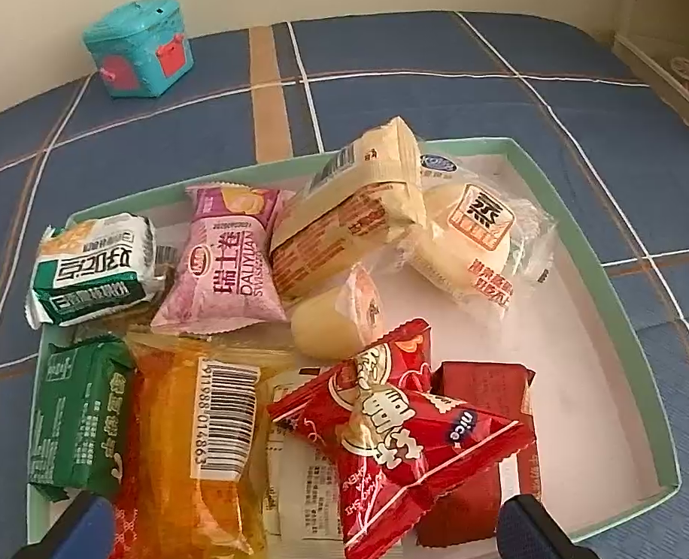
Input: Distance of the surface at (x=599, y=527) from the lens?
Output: 15.4 centimetres
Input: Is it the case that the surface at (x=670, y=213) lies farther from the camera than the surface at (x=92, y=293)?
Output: Yes
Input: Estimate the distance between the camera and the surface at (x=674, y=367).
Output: 21.3 centimetres
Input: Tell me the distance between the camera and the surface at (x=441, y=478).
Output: 13.2 centimetres
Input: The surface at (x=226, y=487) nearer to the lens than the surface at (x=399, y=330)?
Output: Yes
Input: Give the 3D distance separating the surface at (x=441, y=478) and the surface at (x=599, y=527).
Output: 9.1 centimetres
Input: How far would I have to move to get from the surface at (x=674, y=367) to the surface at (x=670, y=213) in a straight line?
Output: 13.8 centimetres
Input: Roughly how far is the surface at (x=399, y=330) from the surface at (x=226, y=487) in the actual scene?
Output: 8.6 centimetres
